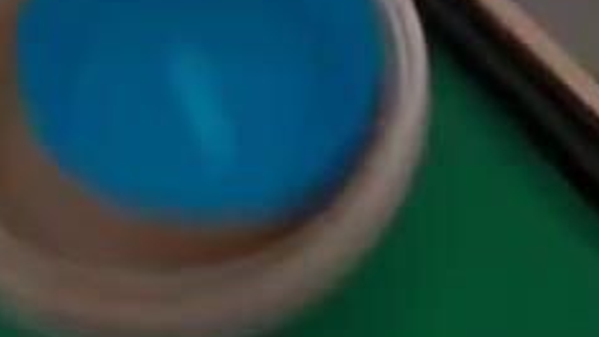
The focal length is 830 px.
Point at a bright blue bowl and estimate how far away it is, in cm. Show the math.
Pixel: (200, 31)
Edge pixels: (16, 61), (383, 61)
Size in the image = 383 - 16 = 367 px
Actual size ≈ 12.7 cm
Depth = focal length × actual size / size in the image = 830 × 12.7 / 367 = 28.7 cm
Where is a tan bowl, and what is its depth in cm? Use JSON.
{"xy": [133, 284], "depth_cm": 26.8}
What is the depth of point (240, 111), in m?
0.286
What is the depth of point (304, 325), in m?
0.348
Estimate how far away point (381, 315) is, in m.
0.345
